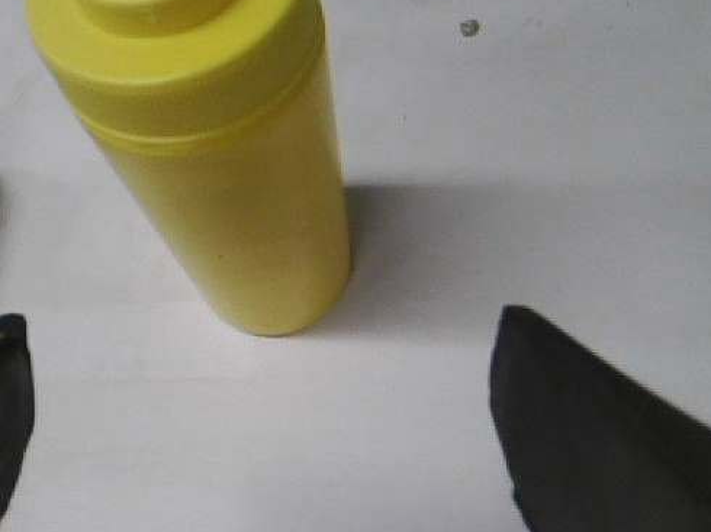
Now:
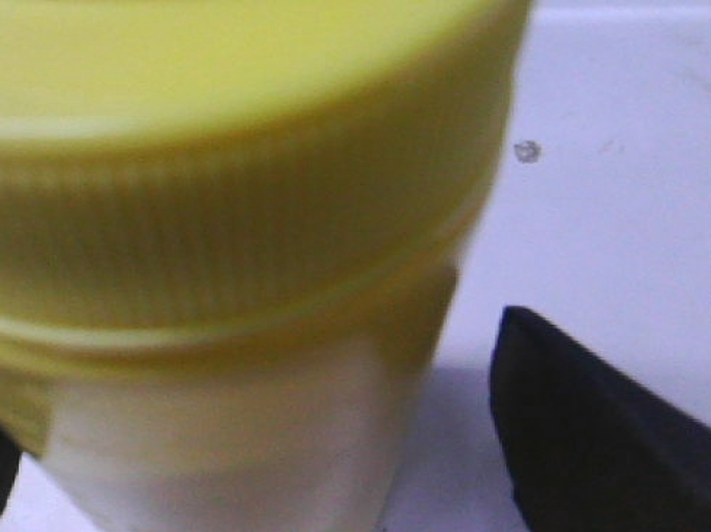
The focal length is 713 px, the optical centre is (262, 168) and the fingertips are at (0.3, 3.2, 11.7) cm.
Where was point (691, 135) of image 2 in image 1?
[593, 10]
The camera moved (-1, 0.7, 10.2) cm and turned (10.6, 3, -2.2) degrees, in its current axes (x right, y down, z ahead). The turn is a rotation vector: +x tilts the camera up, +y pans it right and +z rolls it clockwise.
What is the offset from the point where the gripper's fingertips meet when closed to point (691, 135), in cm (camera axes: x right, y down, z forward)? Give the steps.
Match in image 1: (593, 10)
Lens distortion: small
Corrected for the turn = (593, 10) rotated by (-10.6, -3, 2.2) degrees = (545, 158)
Shift in x = 545 - 691 = -146 px
Pixels from centre = 545 - 262 = 283 px
Depth = (focal length * move right - pixels from centre * move ahead) / shift = (713 * (-1) - 283 * 10.2) / (-146) = (-713 - 2886.6) / (-146) = -3599.6 / (-146) = 24.7 cm
Right of the camera ≈ 14.7 cm
Down from the camera ≈ -1.1 cm
Offset = (right, down, depth) - fingertips = (14.7, -1.1, 24.7) - (0.3, 3.2, 11.7) = (14.4, -4.3, 13.0) cm
Between the fingers? no
